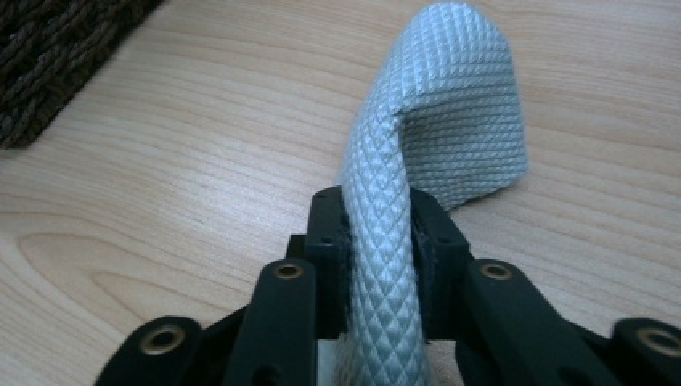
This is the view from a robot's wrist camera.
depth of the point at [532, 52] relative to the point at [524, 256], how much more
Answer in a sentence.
From the camera, the point at [532, 52] is more distant than the point at [524, 256] by 34 mm.
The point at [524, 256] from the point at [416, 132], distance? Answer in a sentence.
The straight-line distance between the point at [524, 256] and the point at [416, 132] is 68 mm.
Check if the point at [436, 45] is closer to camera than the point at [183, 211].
yes
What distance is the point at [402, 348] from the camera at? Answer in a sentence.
Measured from the camera, the point at [402, 348] is 69 mm away.
